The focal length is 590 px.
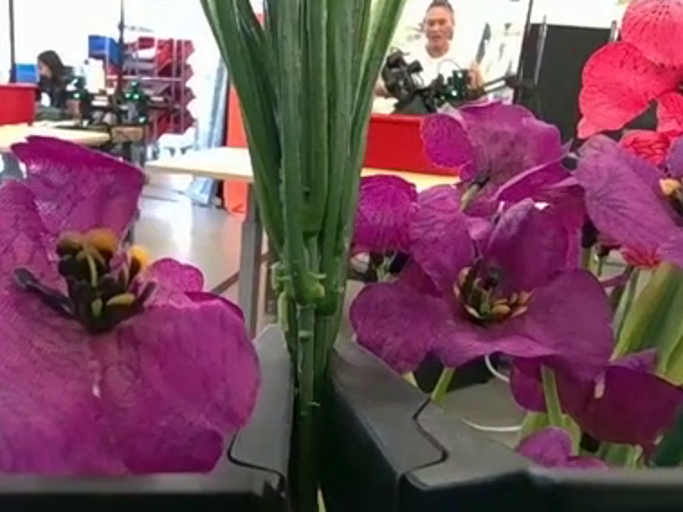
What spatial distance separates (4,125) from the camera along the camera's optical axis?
8.579ft

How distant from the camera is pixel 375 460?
0.225 ft

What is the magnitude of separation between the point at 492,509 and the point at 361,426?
0.092ft

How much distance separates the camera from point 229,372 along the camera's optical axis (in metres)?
0.068

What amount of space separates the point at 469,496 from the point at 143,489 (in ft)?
0.096

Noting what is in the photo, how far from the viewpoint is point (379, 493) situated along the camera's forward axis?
68mm

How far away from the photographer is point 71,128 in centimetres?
286.4

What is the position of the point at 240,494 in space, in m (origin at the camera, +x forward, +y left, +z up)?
(0.034, 0.006, -0.014)

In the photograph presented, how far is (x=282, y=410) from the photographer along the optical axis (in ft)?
0.239

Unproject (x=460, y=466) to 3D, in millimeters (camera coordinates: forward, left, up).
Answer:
(61, -12, -21)

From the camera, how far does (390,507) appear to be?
0.214 feet

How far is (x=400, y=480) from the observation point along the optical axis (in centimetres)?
6.2

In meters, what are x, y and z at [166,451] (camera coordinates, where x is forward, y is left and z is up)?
(0.065, 0.020, -0.023)

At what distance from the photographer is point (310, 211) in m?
0.090
